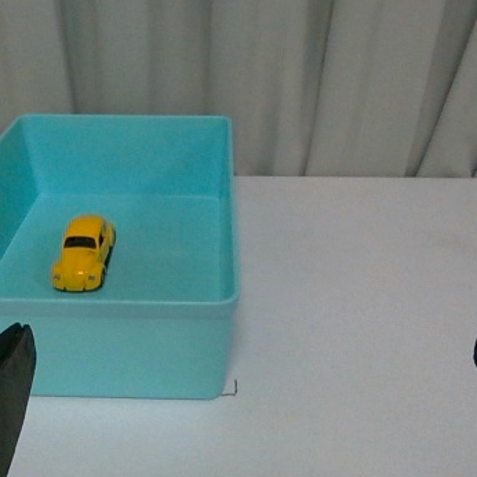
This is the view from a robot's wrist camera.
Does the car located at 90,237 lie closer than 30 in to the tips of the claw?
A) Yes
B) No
A
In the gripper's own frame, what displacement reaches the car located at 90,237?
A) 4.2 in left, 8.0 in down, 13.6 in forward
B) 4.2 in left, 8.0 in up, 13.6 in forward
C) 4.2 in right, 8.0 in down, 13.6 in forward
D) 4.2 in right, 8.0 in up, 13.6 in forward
A
